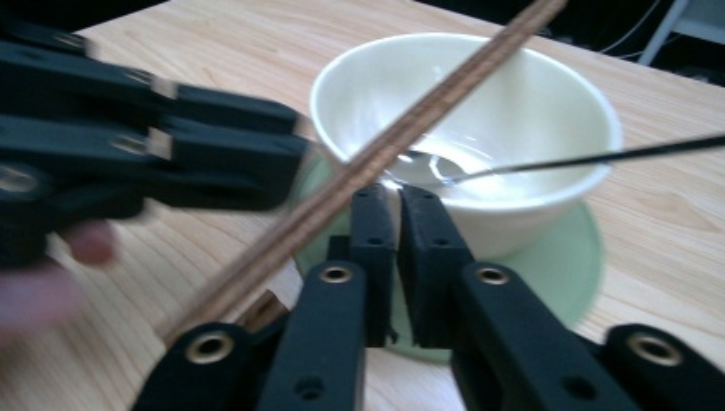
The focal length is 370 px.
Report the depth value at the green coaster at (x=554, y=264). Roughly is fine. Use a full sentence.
The green coaster at (x=554, y=264) is at a depth of 176 mm.

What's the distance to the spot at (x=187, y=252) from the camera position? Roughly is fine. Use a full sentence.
Along the camera's viewing axis, the spot at (x=187, y=252) is 184 mm out.

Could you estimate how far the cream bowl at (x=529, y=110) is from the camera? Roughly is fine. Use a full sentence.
The cream bowl at (x=529, y=110) has a depth from the camera of 185 mm.

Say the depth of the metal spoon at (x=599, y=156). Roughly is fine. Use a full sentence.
The camera depth at the metal spoon at (x=599, y=156) is 126 mm.

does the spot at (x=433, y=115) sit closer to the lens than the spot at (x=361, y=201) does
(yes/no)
no

